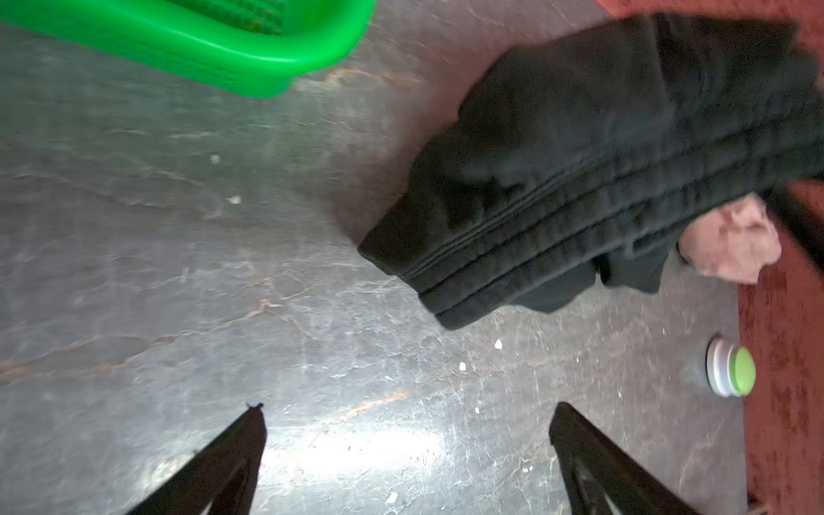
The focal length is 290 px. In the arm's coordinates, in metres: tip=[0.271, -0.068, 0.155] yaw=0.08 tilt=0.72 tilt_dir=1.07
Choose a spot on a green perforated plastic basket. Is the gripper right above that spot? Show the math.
Green perforated plastic basket: pixel (238, 45)
Where the gripper would land: (323, 346)
Gap right in the image ~ -0.058 m
Gap up in the image ~ 0.140 m
Image right, in the arm's axes = (cos(yaw), sin(yaw)) = (cos(0.08), sin(0.08)) = (0.997, 0.080)
Image up, in the arm's axes = (-sin(yaw), cos(yaw)) = (-0.080, 0.997)
Move = gap right * image right + gap up * image up = -0.058 * (0.997, 0.080) + 0.140 * (-0.080, 0.997) = (-0.069, 0.135) m
Target = tip + move = (0.271, -0.068) + (-0.069, 0.135) = (0.202, 0.067) m
Length of the move = sqrt((-0.069)**2 + 0.135**2) = 0.152 m
Lined up (within 0.02 m)? 0.152 >= 0.02, so no
